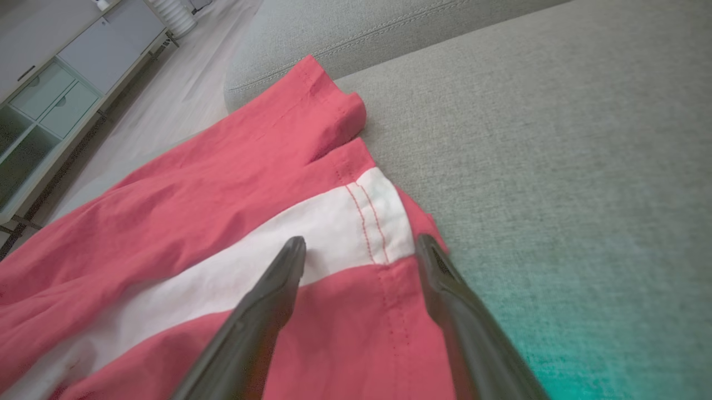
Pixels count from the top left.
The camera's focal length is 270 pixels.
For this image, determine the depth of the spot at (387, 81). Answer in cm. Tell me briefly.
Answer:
Somewhere near 19.6 cm.
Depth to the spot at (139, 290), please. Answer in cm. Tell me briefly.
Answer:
Estimated at 11.9 cm.
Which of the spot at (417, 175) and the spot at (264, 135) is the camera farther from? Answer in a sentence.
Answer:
I'd go with the spot at (264, 135).
